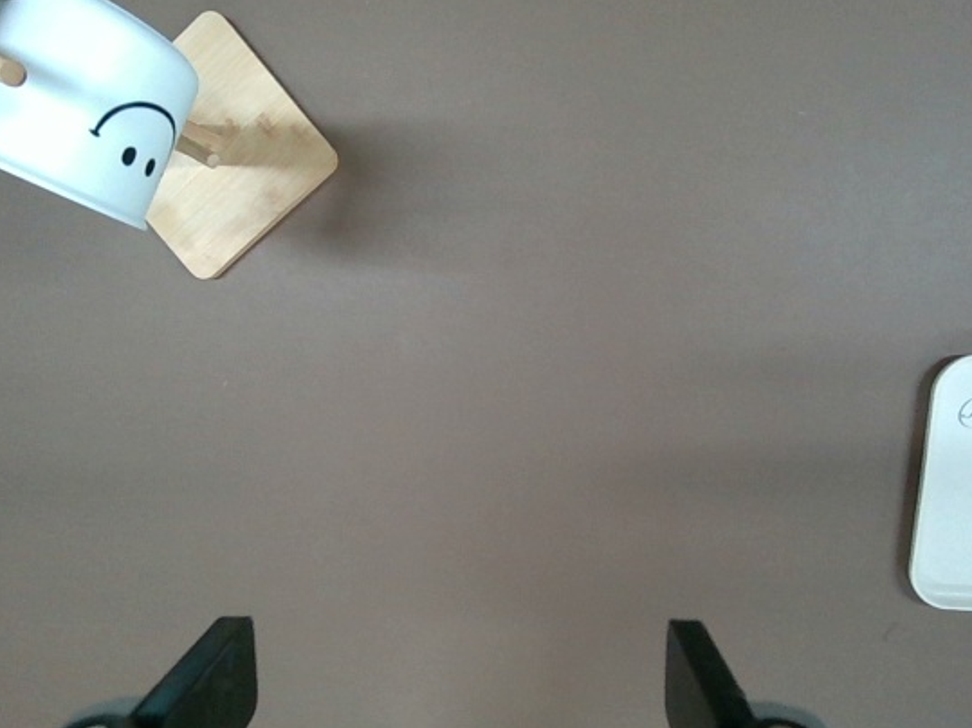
Operator: What's the distance from the claw tips to the cup in centimeters? A rough figure will do. Tell me briefly.
Robot: Distance from the claw tips to the cup is estimated at 29 centimeters.
